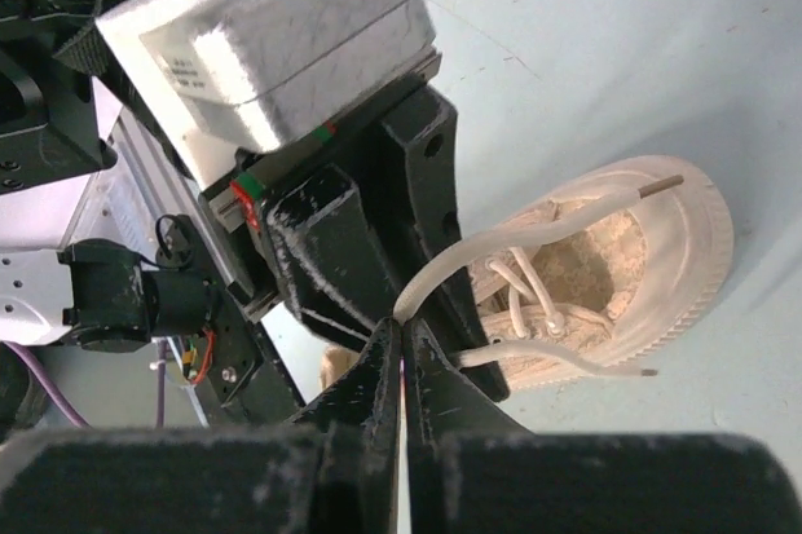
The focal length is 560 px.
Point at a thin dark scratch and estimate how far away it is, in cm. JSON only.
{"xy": [446, 10], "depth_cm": 39.7}
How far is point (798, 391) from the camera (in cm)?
26.1
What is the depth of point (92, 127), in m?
0.20
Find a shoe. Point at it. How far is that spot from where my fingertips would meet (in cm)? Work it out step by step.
Where the fingertips would meet: at (401, 327), depth: about 14.9 cm
Shoe: at (618, 286), depth: about 27.1 cm
Ahead = object depth - fingertip depth = 27.1 - 14.9 = 12.2 cm
Right of the fingertips: about 10.5 cm
Down from the fingertips: about -0.5 cm
Total distance = sqrt(ahead^2 + right^2 + down^2) = sqrt(12.2^2 + 10.5^2 + (-0.5)^2) = 16.1 cm
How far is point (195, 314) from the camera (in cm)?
52.1
